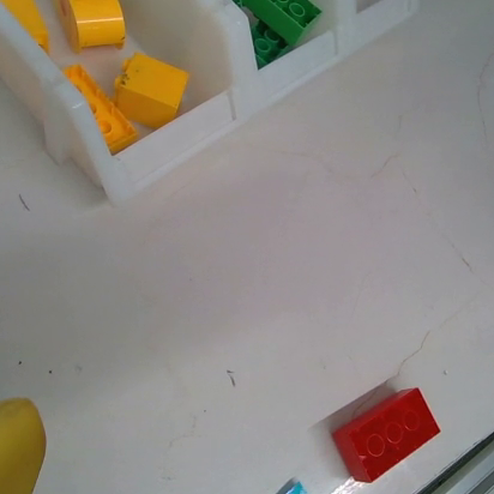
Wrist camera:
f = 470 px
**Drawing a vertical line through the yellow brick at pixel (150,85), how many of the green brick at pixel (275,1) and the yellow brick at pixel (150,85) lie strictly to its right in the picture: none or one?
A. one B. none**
A.

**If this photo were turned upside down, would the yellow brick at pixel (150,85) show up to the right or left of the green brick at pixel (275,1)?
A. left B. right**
B.

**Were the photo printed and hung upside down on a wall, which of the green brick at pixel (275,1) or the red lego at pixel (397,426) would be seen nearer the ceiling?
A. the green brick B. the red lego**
B.

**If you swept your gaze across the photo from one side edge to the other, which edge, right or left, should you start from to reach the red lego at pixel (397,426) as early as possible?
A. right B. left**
A.

